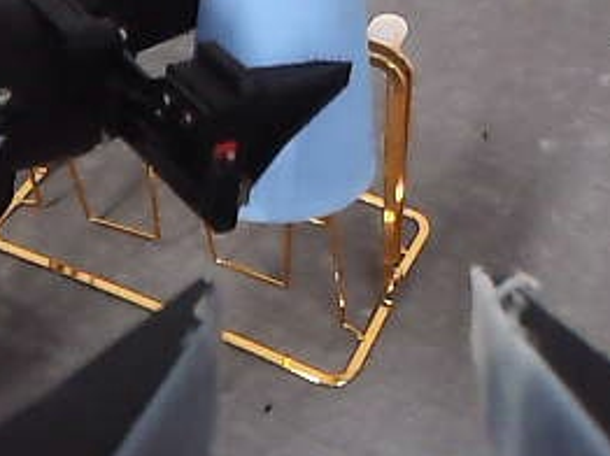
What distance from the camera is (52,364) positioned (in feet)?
1.80

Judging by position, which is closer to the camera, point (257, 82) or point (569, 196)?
point (257, 82)

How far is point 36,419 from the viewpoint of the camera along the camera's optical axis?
9.4cm

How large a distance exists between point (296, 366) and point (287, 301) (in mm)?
42

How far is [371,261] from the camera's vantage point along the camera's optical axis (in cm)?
59.1

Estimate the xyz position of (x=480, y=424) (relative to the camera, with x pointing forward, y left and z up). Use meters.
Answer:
(0.526, -0.086, -0.096)

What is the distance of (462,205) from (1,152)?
1.177ft

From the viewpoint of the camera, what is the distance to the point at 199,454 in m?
0.12

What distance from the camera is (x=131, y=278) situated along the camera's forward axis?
0.58 m

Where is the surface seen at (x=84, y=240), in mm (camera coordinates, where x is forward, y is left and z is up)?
(601, 123, -6)

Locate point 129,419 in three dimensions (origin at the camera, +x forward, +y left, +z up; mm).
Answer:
(94, 15, -16)

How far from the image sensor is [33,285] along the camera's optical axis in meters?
0.58

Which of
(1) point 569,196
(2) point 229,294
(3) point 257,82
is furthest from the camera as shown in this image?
(1) point 569,196

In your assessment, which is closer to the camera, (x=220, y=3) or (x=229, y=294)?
(x=220, y=3)

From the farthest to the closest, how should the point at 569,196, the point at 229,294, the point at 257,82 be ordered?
1. the point at 569,196
2. the point at 229,294
3. the point at 257,82

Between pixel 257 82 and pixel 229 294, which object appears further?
pixel 229 294

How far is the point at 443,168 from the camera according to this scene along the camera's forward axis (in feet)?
2.10

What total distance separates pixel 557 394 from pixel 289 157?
27.1 centimetres

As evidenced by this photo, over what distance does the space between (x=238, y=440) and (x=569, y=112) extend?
30.9 centimetres

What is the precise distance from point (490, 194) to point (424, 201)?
0.04 meters

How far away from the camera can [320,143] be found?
367 millimetres

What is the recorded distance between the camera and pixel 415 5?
74.6cm

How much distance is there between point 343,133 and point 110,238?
0.27 m
